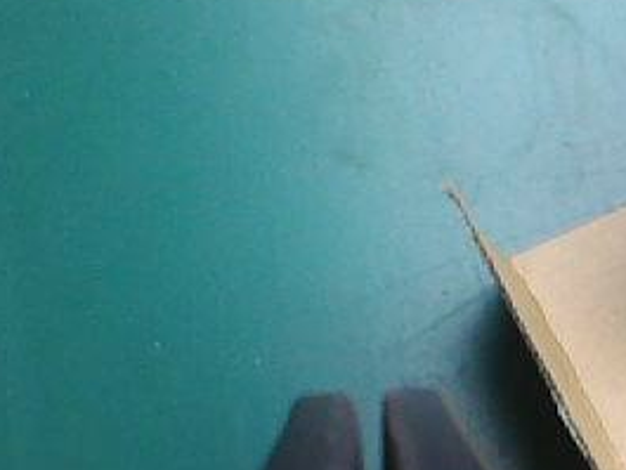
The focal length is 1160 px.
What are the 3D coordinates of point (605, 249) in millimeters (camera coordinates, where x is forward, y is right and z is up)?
(369, 93, -4)

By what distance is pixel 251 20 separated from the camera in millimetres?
415

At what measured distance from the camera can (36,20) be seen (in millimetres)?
426

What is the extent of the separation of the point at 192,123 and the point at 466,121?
95 mm

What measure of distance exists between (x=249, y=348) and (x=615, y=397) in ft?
0.376

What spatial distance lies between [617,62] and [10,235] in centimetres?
21.4

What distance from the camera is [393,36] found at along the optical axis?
40.5 cm

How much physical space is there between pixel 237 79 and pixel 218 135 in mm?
22

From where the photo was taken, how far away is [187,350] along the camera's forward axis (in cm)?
37.8

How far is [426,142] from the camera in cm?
39.1

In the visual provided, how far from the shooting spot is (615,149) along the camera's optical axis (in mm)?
381

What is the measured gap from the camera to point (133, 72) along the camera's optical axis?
414mm

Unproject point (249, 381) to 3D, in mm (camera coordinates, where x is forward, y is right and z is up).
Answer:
(372, -20, -46)

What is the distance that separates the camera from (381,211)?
38.4cm

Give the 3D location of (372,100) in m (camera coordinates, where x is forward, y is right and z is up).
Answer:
(0.398, 0.020, 0.046)

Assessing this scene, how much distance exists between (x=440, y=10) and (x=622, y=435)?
157 mm

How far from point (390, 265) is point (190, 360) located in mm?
71

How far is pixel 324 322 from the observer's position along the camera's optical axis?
0.375m
